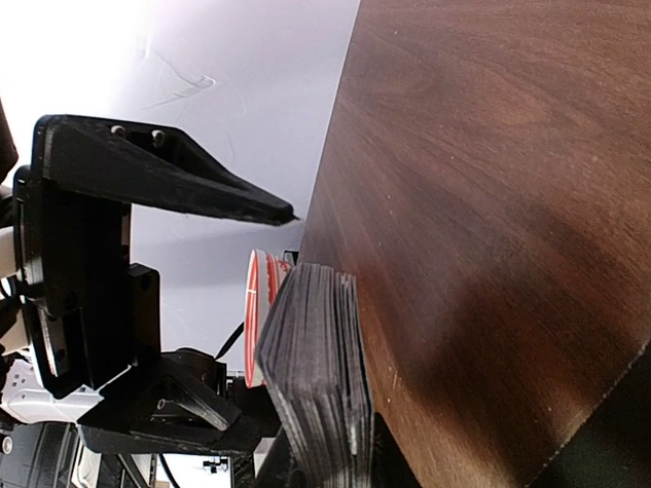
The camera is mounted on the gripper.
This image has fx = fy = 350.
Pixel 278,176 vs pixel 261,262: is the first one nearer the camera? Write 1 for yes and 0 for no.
0
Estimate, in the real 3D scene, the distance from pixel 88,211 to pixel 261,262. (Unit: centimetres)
15.0cm.
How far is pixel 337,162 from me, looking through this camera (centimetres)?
28.2cm.
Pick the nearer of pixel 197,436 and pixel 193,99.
Pixel 197,436.
